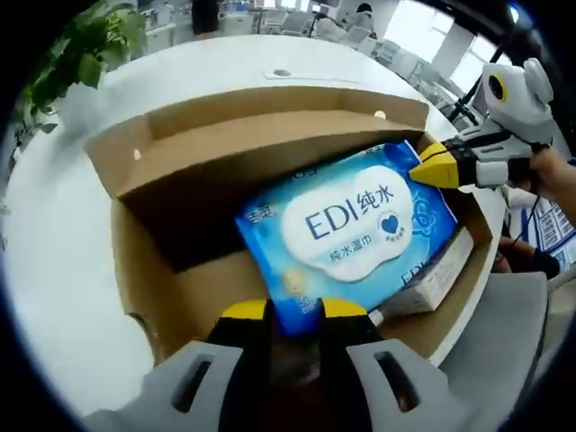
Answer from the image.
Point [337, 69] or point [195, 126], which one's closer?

point [195, 126]

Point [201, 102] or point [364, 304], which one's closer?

point [364, 304]

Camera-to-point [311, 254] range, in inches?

4.8 in

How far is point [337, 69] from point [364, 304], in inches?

23.3 in

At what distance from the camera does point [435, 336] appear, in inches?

3.0 in

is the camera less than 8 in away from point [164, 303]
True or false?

true

